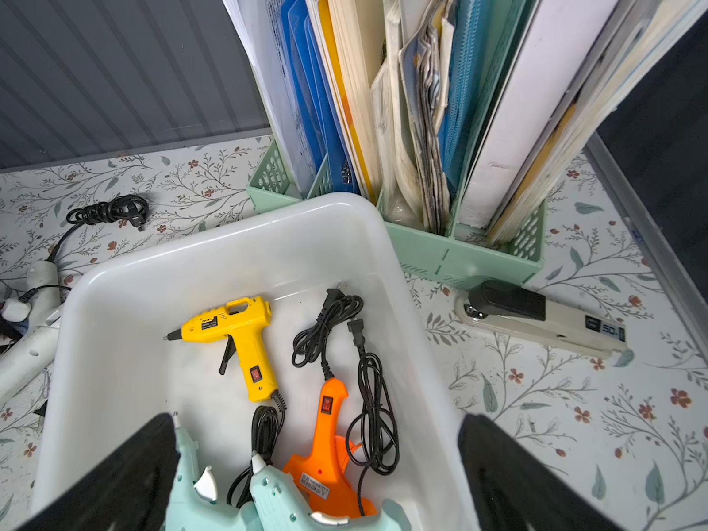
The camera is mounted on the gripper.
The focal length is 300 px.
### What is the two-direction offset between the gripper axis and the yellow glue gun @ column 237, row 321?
4.1 in left, 5.0 in down

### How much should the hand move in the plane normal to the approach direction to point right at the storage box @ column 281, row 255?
1.9 in left, 2.2 in down

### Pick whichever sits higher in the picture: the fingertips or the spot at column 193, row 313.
the spot at column 193, row 313

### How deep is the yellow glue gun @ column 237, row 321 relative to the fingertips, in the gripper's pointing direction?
8.6 in

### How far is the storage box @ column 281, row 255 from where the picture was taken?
13.1 in

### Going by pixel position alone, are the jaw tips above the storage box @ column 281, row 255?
no

